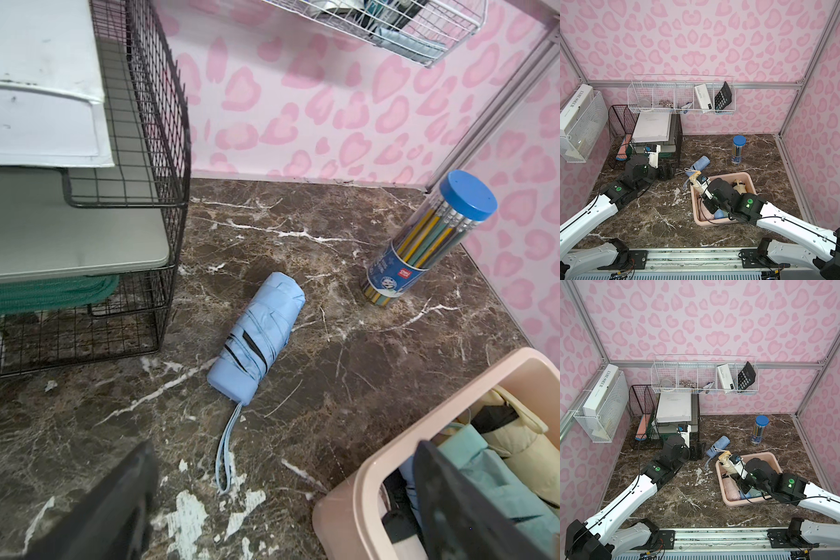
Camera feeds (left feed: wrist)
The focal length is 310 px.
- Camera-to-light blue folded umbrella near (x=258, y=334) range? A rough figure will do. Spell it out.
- thirty-six centimetres
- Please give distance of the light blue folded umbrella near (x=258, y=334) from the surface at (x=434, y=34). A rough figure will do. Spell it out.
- thirty-six centimetres
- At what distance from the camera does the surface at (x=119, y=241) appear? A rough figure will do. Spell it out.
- twenty-three centimetres
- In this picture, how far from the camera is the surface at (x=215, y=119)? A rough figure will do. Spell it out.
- fifty centimetres
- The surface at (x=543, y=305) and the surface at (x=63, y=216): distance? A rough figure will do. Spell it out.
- eighty-two centimetres
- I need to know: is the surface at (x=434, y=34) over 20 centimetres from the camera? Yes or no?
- yes
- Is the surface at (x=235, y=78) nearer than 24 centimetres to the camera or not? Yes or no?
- no
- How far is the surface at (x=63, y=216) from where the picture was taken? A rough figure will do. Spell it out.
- twenty-two centimetres
